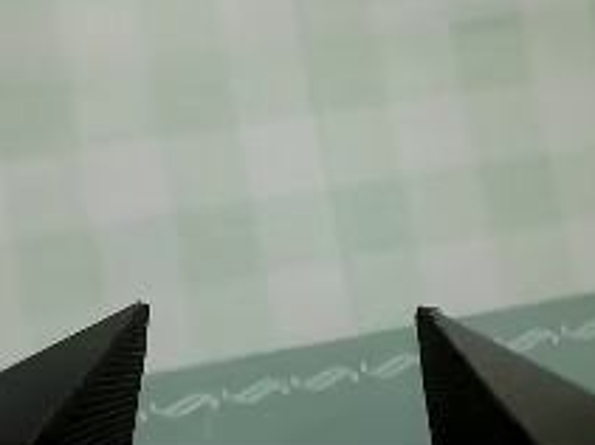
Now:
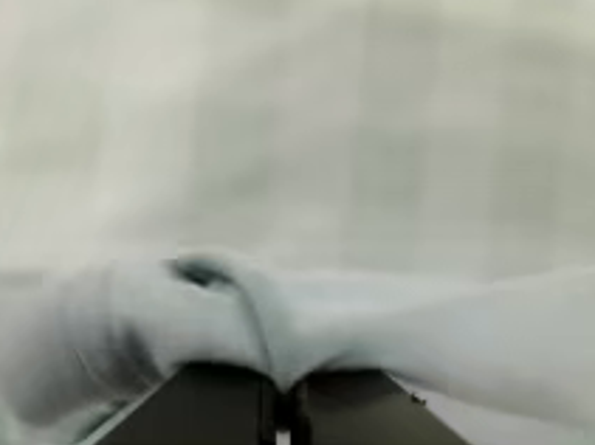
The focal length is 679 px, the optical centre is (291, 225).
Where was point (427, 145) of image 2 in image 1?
[407, 178]
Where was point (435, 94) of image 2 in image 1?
[402, 127]
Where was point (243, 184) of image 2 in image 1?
[241, 269]
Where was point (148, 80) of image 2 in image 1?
[130, 203]
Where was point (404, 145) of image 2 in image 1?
[385, 185]
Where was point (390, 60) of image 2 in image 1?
[347, 111]
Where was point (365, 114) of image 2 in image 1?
[337, 168]
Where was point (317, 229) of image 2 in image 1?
[322, 290]
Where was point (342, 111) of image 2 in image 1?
[314, 173]
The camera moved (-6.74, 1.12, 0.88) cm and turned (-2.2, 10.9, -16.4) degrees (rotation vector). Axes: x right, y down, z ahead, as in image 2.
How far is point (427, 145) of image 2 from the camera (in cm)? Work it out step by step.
In image 1: (407, 178)
Lens distortion: small
With the camera's turn undone = (407, 178) rotated by (2.2, -10.9, 16.4) degrees = (291, 169)
Disparity in x = 291 - 427 = -136 px
Pixels from centre = 291 - 291 = 0 px
Depth = (focal length * move right - pixels from centre * move ahead) / disparity = (679 * (-6.74) - 0 * 0.88) / (-136) = (-4576.46 - 0) / (-136) = -4576.46 / (-136) = 33.7 cm
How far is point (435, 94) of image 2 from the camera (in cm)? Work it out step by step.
In image 1: (402, 127)
Lens distortion: small
With the camera's turn undone = (402, 127) rotated by (2.2, -10.9, 16.4) degrees = (300, 119)
Disparity in x = 300 - 435 = -135 px
Pixels from centre = 300 - 291 = 9 px
Depth = (focal length * move right - pixels from centre * move ahead) / disparity = (679 * (-6.74) - 9 * 0.88) / (-135) = (-4576.46 - 7.92) / (-135) = -4584.38 / (-135) = 34.0 cm
